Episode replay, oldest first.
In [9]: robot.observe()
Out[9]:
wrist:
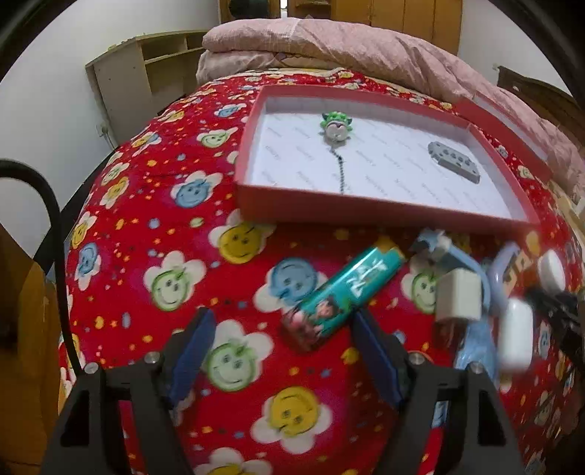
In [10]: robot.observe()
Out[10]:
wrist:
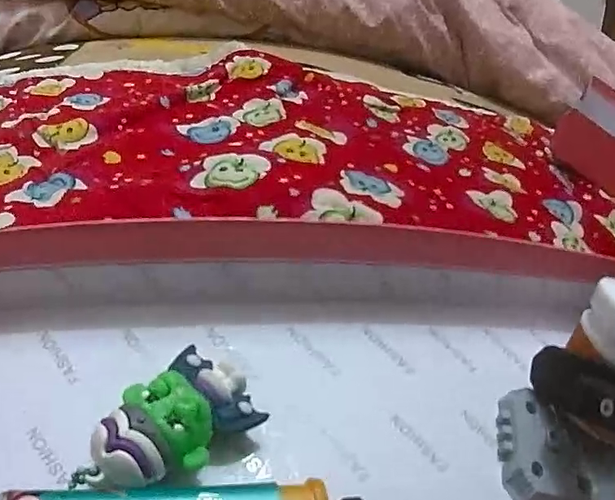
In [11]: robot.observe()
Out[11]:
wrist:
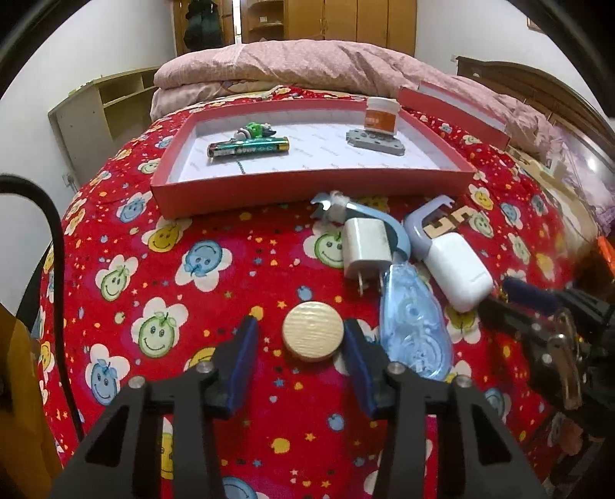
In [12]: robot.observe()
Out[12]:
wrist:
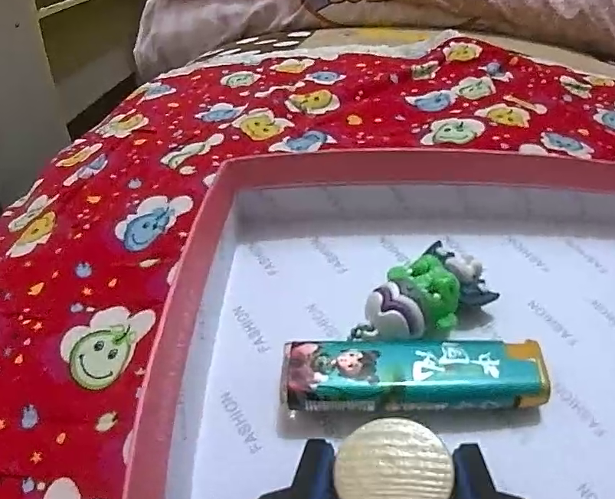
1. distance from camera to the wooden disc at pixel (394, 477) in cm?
10.2 cm
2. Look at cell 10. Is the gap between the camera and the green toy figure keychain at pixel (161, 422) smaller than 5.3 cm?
Nope
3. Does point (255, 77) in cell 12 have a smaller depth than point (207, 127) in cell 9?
Nope
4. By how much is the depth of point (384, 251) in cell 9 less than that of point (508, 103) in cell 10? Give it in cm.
52.1 cm
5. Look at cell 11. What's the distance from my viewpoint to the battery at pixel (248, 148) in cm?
20.0 cm
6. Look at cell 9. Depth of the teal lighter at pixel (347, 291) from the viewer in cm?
11.4 cm
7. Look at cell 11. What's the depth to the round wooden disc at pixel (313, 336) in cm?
10.9 cm
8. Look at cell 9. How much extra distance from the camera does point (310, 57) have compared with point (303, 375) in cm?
44.9 cm
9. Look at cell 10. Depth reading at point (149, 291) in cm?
14.9 cm
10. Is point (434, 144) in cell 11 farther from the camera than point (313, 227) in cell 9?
Yep
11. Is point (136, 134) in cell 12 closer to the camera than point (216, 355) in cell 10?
Nope
